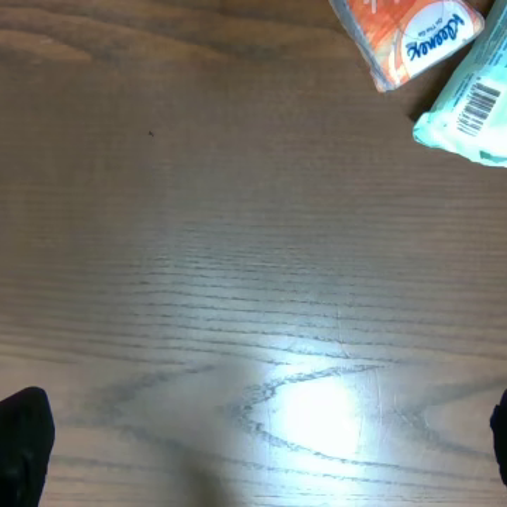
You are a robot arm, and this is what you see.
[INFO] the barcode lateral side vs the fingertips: right
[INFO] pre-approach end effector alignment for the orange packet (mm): right: 64, up: 72
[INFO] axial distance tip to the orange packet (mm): 160
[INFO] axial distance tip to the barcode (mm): 157
